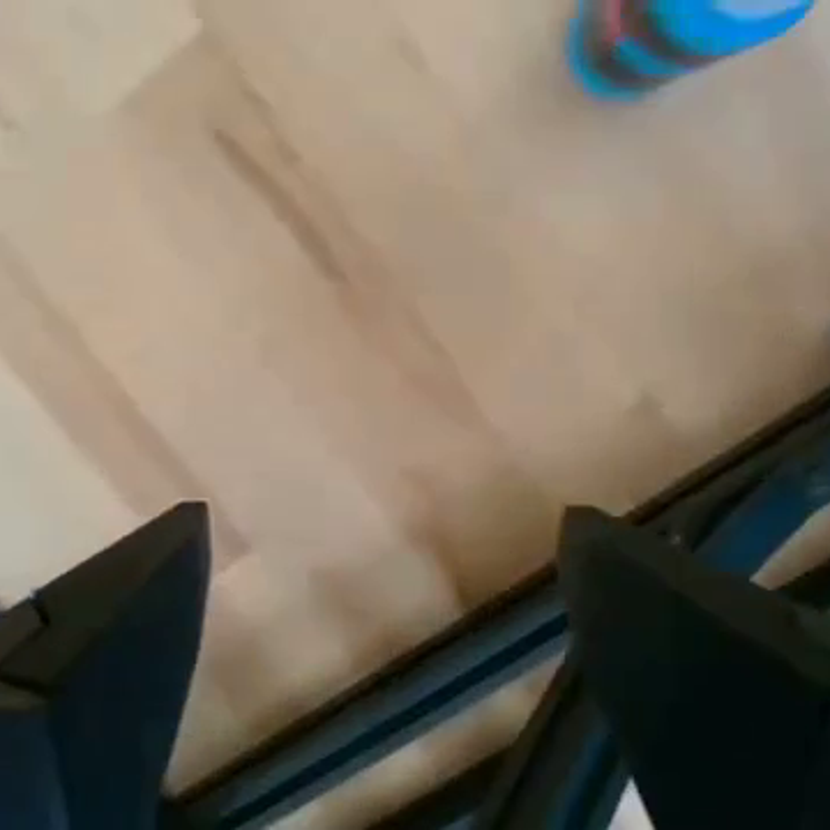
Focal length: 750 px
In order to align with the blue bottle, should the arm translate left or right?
right
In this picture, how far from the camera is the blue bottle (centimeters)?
17.6
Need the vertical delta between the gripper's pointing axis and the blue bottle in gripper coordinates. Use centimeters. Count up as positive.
+7.5
